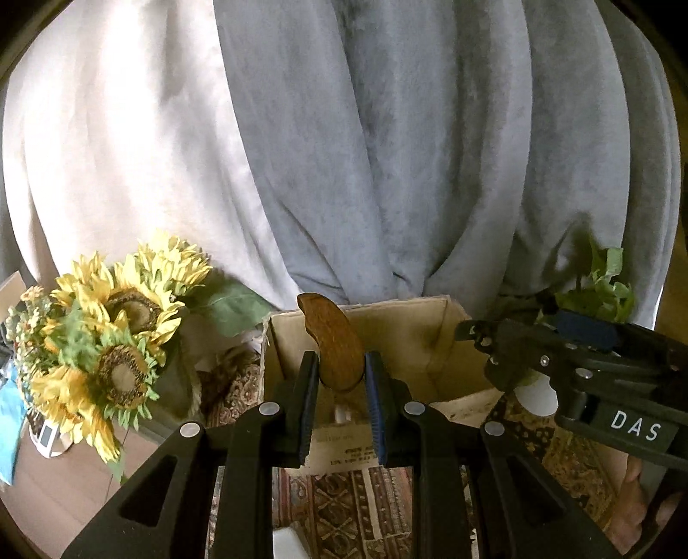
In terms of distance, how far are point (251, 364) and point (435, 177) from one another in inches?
15.17

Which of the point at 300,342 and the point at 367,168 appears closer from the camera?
the point at 367,168

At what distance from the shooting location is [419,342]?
36.1cm

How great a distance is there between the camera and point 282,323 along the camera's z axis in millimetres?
304

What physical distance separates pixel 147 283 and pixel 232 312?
0.351 feet

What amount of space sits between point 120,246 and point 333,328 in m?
0.33

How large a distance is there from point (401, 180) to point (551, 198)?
225 mm

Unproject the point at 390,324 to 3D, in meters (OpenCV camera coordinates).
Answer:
(0.063, 0.042, 0.332)

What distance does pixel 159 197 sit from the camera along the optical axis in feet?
0.77

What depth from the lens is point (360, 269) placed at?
1.010ft

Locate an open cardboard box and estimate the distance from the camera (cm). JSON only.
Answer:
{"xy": [413, 327], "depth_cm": 34.2}

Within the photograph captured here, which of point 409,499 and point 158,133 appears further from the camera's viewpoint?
point 409,499

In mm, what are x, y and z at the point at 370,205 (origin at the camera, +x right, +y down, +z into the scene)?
(29, -86, 254)

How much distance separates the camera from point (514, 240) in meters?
0.35

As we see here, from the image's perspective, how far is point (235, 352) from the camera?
0.41m

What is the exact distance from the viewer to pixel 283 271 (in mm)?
393

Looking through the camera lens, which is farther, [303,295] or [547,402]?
[547,402]

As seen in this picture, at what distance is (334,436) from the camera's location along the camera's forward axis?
0.636 feet
